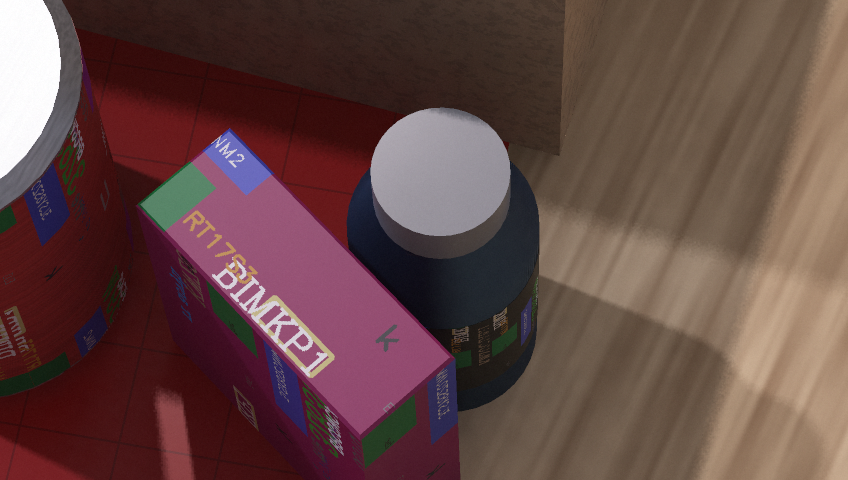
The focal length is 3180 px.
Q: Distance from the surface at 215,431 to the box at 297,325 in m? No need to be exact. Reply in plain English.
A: Looks like 0.09 meters.
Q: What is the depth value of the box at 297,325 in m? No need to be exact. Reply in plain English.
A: It's about 0.68 meters away.
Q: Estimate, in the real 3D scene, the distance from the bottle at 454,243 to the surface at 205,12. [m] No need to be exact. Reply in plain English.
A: Best guess: 0.12 meters.
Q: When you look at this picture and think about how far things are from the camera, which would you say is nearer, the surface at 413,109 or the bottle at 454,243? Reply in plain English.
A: the bottle at 454,243
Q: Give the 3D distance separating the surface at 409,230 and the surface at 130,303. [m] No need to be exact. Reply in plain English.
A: 0.12 meters
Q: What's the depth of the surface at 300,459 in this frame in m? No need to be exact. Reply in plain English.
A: Maybe 0.74 meters.
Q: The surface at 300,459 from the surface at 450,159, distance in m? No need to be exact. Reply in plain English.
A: About 0.10 meters apart.
